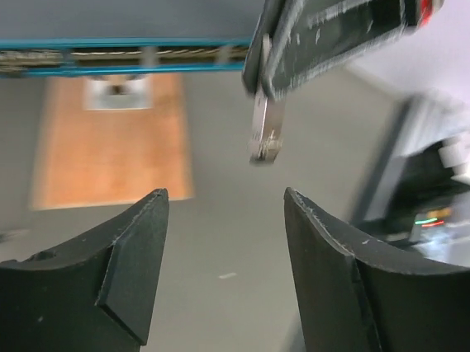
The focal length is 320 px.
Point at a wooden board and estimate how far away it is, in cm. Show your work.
Position in the image: (106, 157)
Edges: (40, 144), (186, 134)
Apparent span = sqrt((186 - 40)**2 + (144 - 134)**2) = 146 px
True span ~ 23.9 cm
Depth = focal length * true span / apparent span = 320 * 23.9 / 146 = 52.4 cm
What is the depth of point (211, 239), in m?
0.498
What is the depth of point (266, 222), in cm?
52.8
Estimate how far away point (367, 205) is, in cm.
58.0
